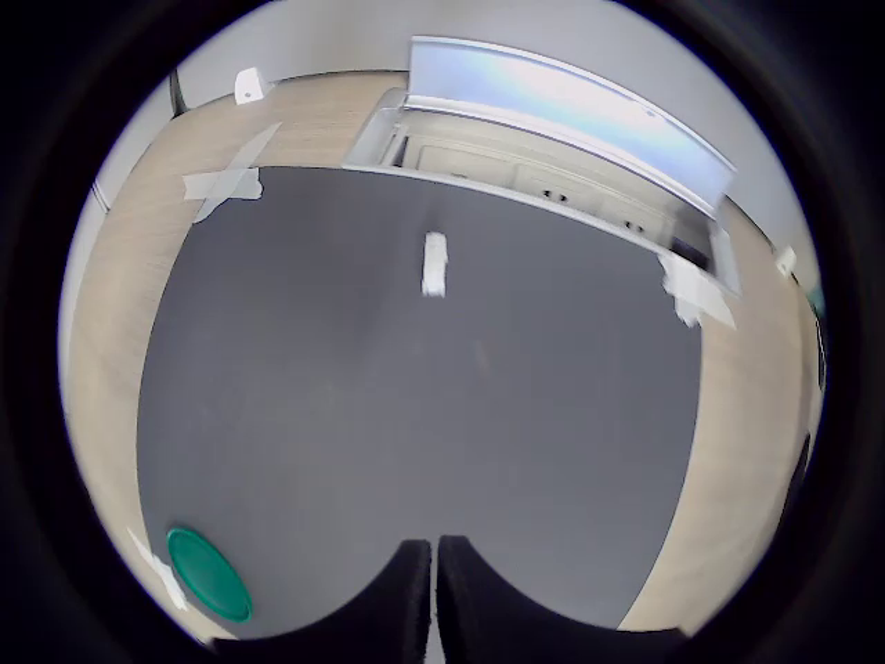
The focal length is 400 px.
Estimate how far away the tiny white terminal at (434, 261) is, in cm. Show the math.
Physical size ≈ 3.5 cm
Edge pixels: (432, 297), (436, 233)
Size in pixels = √((436 − 432)² + (297 − 233)²) = 64 px
Distance = focal length × physical size ÷ size in pixels = 400 × 3.5 ÷ 64 = 21.9 cm
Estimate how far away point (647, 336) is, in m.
0.22
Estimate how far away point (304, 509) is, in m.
0.18
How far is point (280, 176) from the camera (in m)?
0.23
